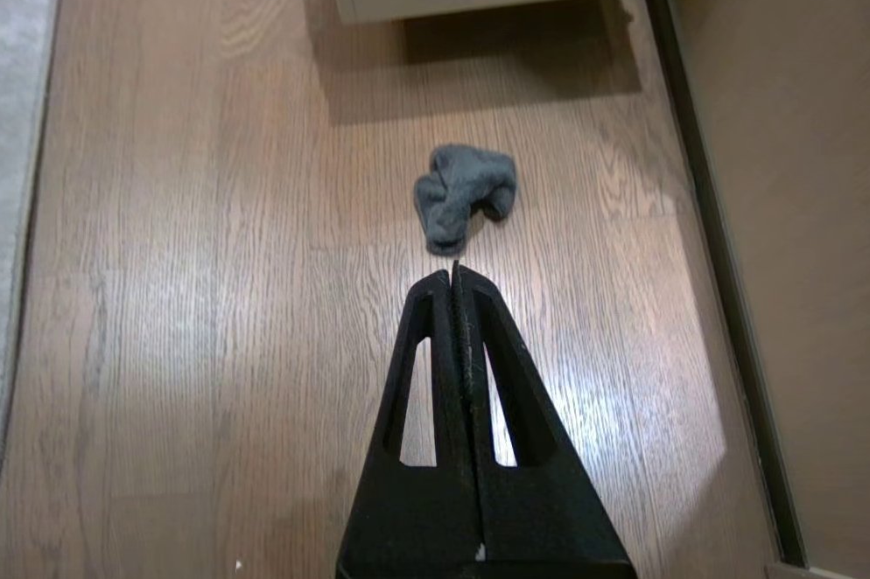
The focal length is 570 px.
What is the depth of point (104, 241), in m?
0.770
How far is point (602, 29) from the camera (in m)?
0.815
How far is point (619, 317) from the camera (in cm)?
69.3
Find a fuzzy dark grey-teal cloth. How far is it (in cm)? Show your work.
Pixel: (468, 184)
Edges: (414, 199), (514, 199)
Size in pixels = 514 − 414 = 100 px
Actual size ≈ 12.8 cm
Depth = focal length × actual size / size in pixels = 570 × 12.8 / 100 = 73.0 cm
